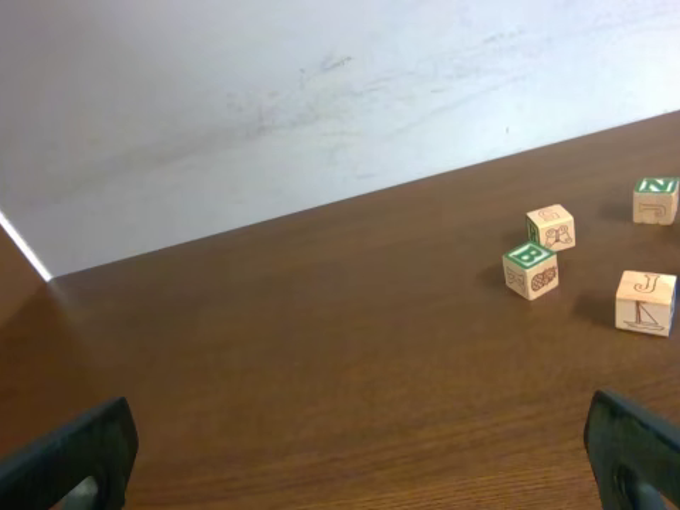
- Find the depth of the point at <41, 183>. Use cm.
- 65.2 cm
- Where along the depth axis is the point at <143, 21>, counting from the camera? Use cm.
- 54.0 cm
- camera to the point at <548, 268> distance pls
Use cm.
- 34.6 cm
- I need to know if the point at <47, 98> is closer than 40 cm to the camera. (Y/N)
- N
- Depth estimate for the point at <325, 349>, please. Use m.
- 0.385 m
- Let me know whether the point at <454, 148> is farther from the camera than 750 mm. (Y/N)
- N
